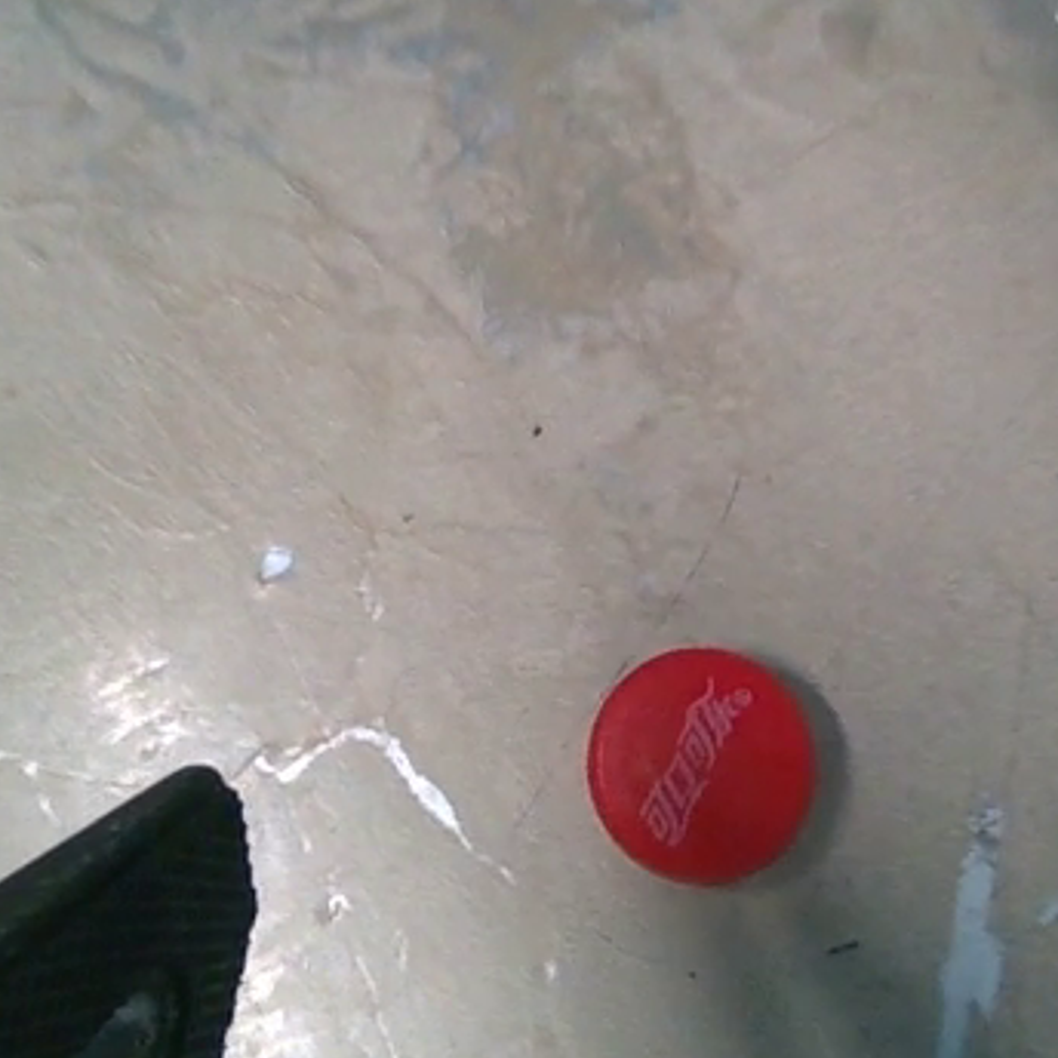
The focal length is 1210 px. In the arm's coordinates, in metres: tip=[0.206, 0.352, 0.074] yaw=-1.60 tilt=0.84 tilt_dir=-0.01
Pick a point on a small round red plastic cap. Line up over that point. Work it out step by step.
Small round red plastic cap: at (702, 767)
Spot straight below the gripper: (731, 847)
Gap right in the image ≈ -0.003 m
Gap up in the image ≈ 0.009 m
Image right, in the arm's axes = (cos(yaw), sin(yaw)) = (cos(-1.60), sin(-1.60)) = (-0.029, -1.000)
Image up, in the arm's axes = (-sin(yaw), cos(yaw)) = (1.000, -0.029)
Move = gap right × image right + gap up × image up = -0.003 × (-0.029, -1.000) + 0.009 × (1.000, -0.029) = (0.009, 0.003) m
Target = tip + move = (0.206, 0.352) + (0.009, 0.003) = (0.215, 0.355) m
Length of the move = √(0.009² + 0.003²) = 0.009 m
Lined up already (within 0.02 m)? 0.009 < 0.02, so yes
